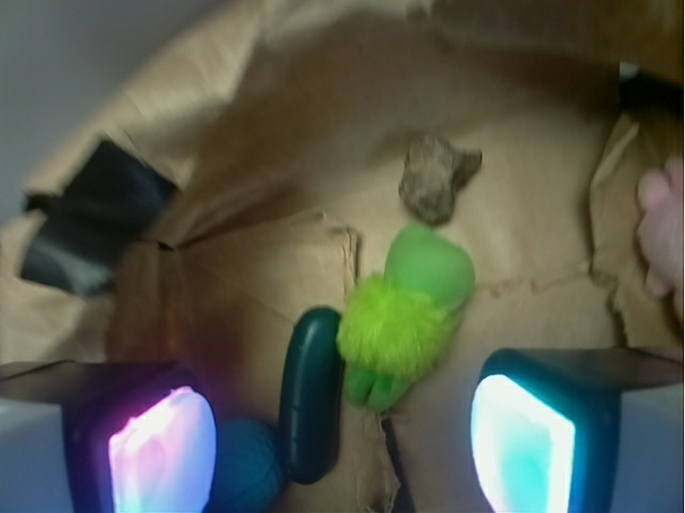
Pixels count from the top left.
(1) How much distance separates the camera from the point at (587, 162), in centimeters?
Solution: 15.8 cm
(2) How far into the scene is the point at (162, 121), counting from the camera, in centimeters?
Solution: 8.7 cm
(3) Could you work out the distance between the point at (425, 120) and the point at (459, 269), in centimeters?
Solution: 7.6 cm
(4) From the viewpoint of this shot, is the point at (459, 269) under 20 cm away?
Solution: yes
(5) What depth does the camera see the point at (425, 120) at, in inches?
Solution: 6.5 in
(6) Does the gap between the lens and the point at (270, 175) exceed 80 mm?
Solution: yes
